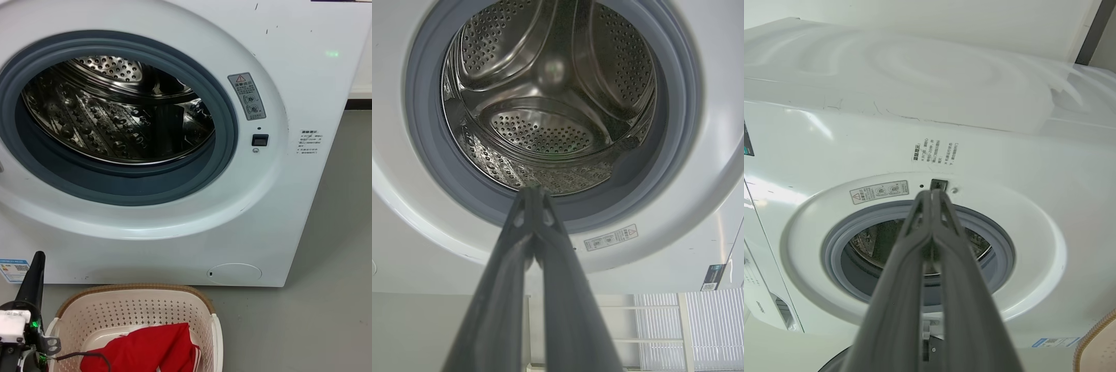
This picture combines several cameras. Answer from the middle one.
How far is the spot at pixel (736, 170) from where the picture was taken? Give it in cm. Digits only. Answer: 31.8
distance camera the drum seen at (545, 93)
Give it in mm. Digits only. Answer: 657
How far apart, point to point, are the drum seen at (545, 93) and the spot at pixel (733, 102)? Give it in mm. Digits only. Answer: 459
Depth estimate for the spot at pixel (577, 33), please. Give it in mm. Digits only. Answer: 570
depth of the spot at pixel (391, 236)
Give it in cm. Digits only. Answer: 40.3
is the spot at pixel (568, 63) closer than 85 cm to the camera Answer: Yes
